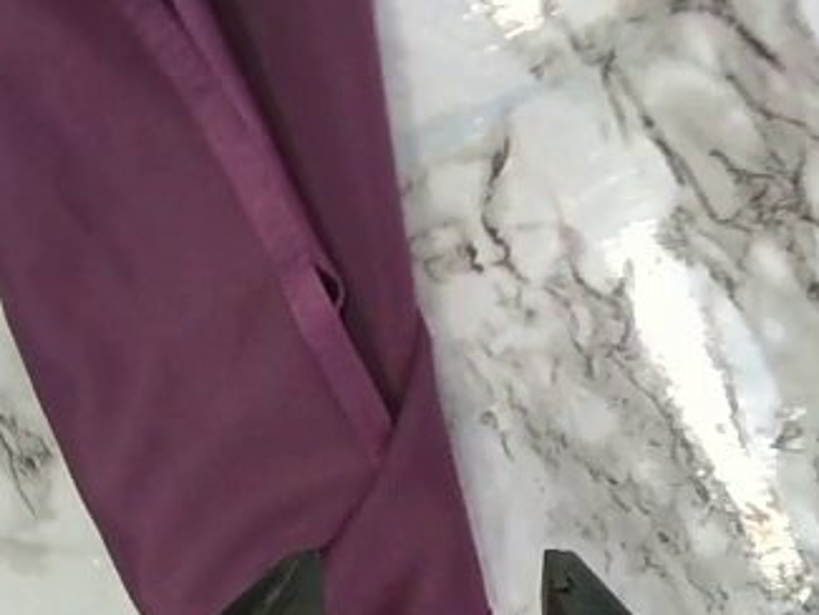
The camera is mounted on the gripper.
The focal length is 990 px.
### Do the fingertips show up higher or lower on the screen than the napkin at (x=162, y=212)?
Lower

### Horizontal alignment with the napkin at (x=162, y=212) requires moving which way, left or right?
Left

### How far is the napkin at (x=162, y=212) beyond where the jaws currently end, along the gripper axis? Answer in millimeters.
84 millimeters

